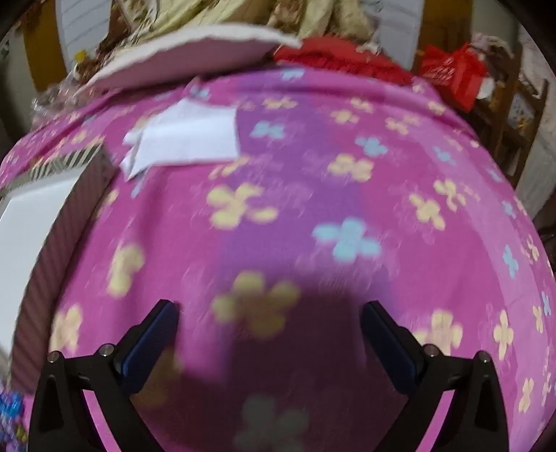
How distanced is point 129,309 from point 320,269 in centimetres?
11.2

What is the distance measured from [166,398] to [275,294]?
8.4cm

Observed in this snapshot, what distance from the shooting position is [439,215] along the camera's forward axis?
16.0 cm

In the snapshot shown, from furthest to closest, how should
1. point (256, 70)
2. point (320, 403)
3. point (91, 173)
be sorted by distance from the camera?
1. point (256, 70)
2. point (91, 173)
3. point (320, 403)

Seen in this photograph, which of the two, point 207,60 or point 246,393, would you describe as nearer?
point 246,393

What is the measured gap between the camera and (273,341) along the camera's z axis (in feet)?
0.329

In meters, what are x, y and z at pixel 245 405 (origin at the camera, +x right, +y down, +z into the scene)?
(-0.014, 0.085, 0.079)

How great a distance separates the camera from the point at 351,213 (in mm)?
153

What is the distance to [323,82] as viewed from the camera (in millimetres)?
285

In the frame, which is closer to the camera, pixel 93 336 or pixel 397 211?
pixel 93 336

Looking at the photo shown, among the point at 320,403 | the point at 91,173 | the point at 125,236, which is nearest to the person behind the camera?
the point at 320,403

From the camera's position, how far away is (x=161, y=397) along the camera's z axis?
7.5cm

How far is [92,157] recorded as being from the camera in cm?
13.4

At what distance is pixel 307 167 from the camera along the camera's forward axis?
183 mm

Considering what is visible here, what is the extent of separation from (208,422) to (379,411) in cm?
8.7

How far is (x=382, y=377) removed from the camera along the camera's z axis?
3.44 inches

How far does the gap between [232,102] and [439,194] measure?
0.917 ft

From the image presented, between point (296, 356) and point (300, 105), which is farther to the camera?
point (300, 105)

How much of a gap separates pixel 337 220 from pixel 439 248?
0.289 feet

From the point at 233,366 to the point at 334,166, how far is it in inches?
6.68

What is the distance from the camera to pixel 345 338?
0.333ft

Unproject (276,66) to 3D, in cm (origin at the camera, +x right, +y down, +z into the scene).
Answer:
(0.1, -34.1, 38.3)

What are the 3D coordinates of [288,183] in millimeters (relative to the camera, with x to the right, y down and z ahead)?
(8, -33, 169)
